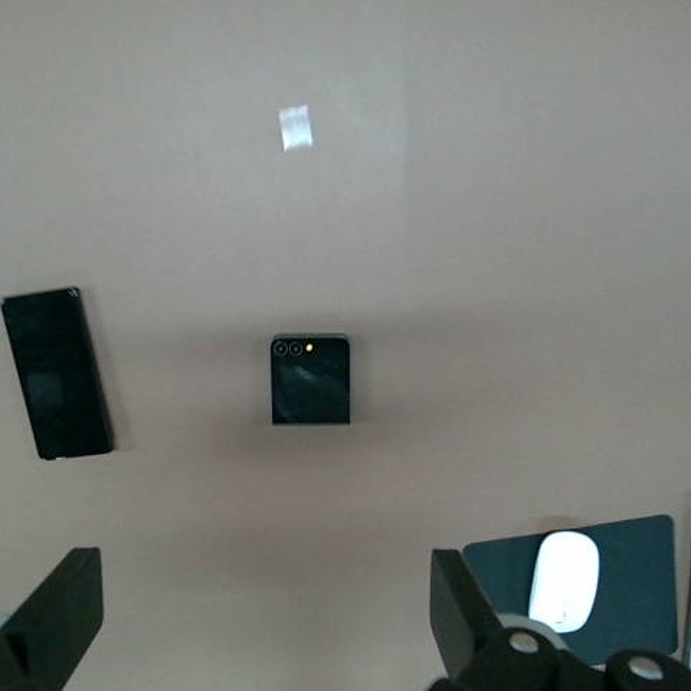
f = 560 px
(1) Reading this photo left to right like a line of text, which comes first, the black flip phone at <310, 380> or the slab phone at <56, 375>?
Solution: the slab phone
(2) To tow the black flip phone at <310, 380> over to the slab phone at <56, 375>, which way should the robot drag it, left or right?
Solution: left
